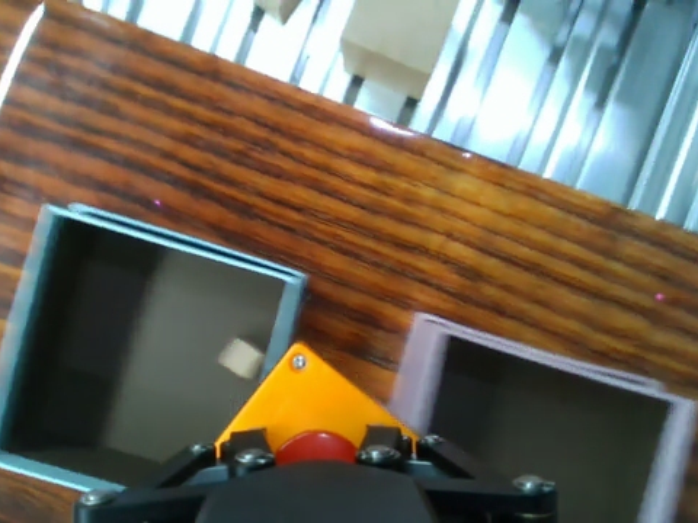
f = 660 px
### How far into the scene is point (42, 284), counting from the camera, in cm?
The depth is 38.5 cm.

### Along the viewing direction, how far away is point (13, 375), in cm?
37.9 cm or so.

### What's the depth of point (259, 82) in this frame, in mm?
I'd estimate 452 mm.

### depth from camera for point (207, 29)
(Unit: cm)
45.3 cm, roughly.

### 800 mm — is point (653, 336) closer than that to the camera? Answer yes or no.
Yes

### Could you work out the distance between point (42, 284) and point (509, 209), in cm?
30.3 cm or so.

